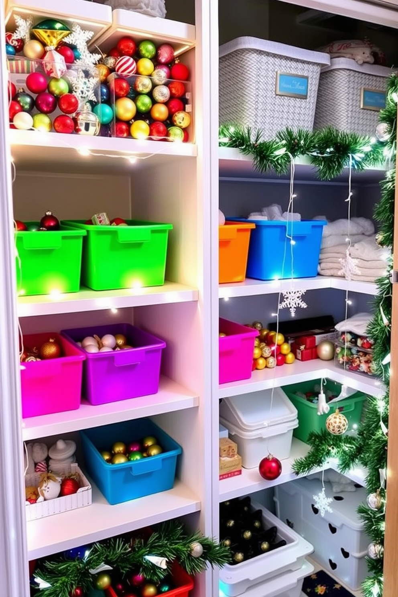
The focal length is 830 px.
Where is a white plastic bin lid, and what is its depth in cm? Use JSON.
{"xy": [273, 49], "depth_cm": 253.9}
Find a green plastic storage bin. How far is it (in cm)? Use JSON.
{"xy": [123, 254], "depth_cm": 245.2}
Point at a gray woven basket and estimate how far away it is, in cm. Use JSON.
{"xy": [260, 85], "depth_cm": 254.1}
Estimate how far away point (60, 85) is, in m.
2.243
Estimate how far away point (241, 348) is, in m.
2.681
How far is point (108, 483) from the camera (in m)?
2.505
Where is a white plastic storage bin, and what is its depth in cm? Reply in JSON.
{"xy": [327, 529], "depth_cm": 302.3}
